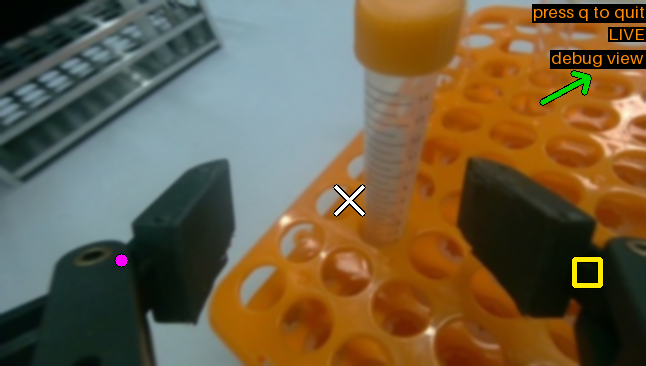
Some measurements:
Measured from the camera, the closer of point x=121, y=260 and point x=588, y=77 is point x=121, y=260.
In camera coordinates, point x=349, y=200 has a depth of 14.1 cm.
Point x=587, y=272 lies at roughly 6.4 cm from the camera.
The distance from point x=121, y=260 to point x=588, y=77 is 19.8 cm.
